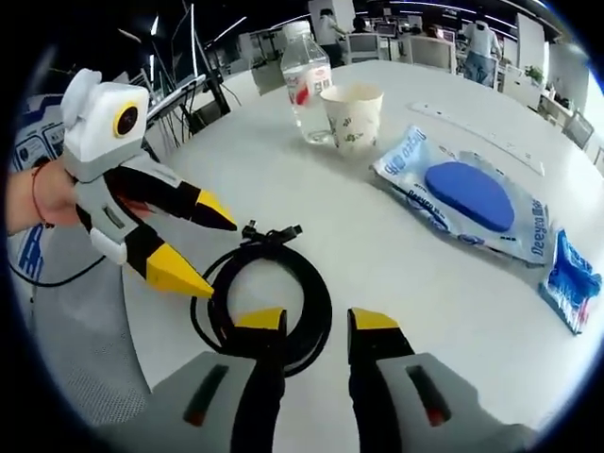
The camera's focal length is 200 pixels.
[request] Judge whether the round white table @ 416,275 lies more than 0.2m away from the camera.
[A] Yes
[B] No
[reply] [B]
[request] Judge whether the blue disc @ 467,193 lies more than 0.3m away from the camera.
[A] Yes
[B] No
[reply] [B]
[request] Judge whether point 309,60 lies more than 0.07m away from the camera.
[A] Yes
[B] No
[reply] [A]
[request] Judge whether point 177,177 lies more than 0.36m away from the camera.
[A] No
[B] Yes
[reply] [A]
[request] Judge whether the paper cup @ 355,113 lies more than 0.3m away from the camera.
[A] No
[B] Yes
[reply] [A]
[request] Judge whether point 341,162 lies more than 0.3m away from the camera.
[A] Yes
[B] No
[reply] [B]
